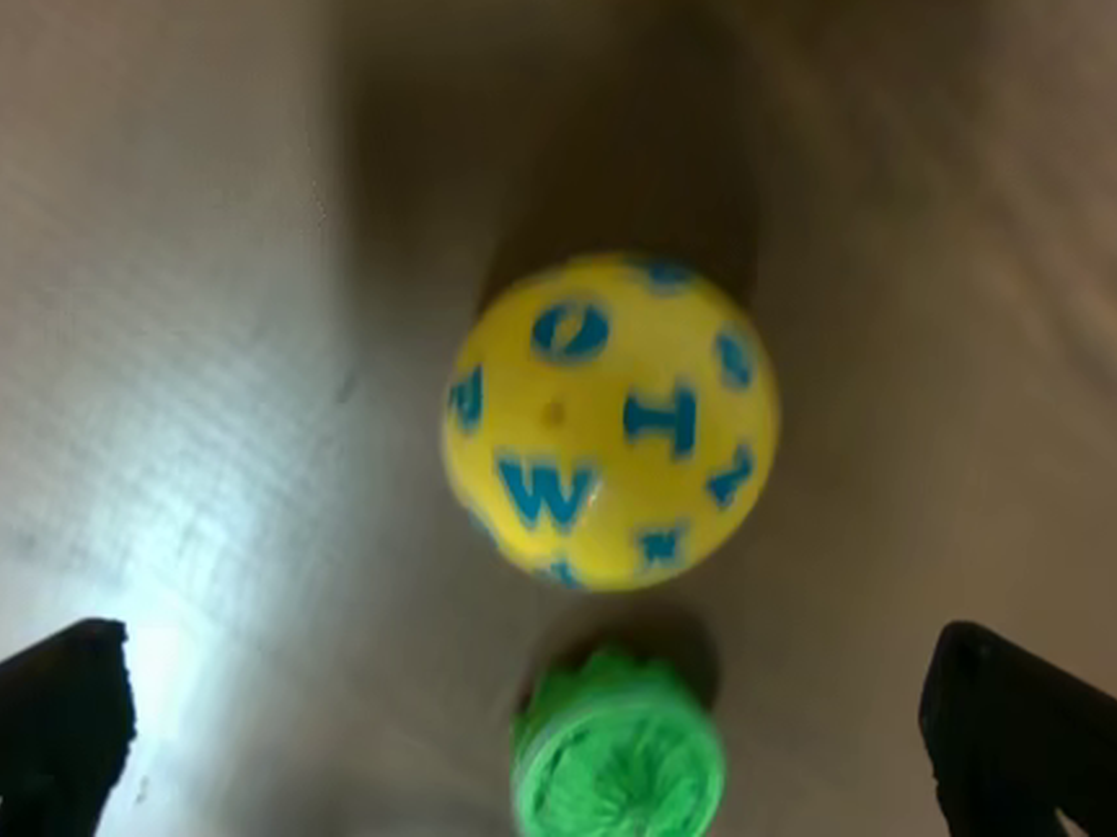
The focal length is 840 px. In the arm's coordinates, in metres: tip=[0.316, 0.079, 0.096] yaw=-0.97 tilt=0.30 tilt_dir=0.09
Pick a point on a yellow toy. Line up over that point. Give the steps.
Yellow toy: pixel (608, 424)
Going straight down, the gripper lands at: (442, 427)
Offset right in the picture ≈ 0.026 m
Offset up in the picture ≈ 0.015 m
Picture right, in the arm's axes = (cos(yaw), sin(yaw)) = (cos(-0.97), sin(-0.97)) = (0.565, -0.825)
Picture up, in the arm's axes = (-sin(yaw), cos(yaw)) = (0.825, 0.565)
Move = offset right × picture right + offset up × picture up = 0.026 × (0.565, -0.825) + 0.015 × (0.825, 0.565) = (0.027, -0.013) m
New position = tip + move = (0.316, 0.079) + (0.027, -0.013) = (0.343, 0.066) m
Distance to move = √(0.027² + (-0.013)²) = 0.030 m
Lined up before moving (within 0.02 m)? 0.030 ≥ 0.02, so no
